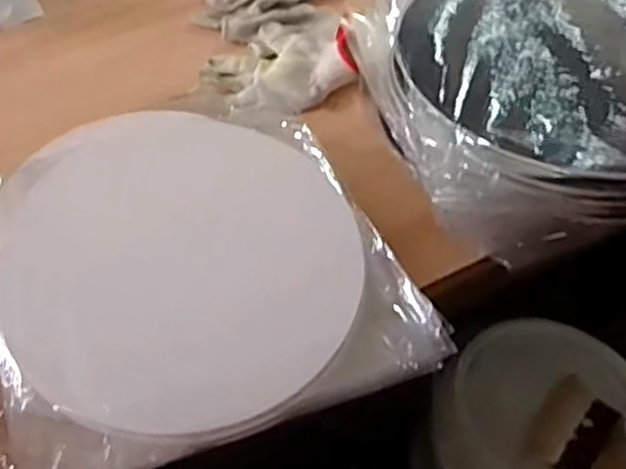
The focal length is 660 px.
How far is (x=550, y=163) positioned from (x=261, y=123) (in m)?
0.27

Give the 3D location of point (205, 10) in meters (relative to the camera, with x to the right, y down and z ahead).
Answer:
(-0.137, -0.284, 0.817)

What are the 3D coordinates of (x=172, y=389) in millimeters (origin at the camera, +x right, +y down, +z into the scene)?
(-106, 115, 489)

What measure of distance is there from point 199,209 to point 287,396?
7.18 inches

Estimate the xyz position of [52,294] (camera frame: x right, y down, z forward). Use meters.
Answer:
(-0.213, 0.050, 0.515)

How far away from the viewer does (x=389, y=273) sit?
1.806ft

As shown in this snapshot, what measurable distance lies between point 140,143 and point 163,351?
206 mm

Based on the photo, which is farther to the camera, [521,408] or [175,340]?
[521,408]

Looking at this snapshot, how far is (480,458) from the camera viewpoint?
93.6 centimetres

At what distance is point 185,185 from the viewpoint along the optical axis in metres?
0.59

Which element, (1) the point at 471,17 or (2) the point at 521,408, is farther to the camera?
(2) the point at 521,408

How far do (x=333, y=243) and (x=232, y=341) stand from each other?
119mm

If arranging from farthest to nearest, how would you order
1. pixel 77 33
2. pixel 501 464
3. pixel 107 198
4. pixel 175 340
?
pixel 501 464
pixel 77 33
pixel 107 198
pixel 175 340

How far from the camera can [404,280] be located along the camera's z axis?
552mm

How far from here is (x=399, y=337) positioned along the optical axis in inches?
20.68

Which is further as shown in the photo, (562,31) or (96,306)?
(562,31)

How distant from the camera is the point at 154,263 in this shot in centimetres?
54.9

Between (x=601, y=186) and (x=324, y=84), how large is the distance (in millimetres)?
300

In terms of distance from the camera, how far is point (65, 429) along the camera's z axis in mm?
461

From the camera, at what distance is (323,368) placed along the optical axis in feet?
1.66

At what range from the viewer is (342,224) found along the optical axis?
57.1cm

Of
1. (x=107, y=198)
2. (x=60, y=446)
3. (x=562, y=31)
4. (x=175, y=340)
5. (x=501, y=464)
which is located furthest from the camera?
(x=501, y=464)

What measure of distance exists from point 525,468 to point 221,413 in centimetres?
56.9
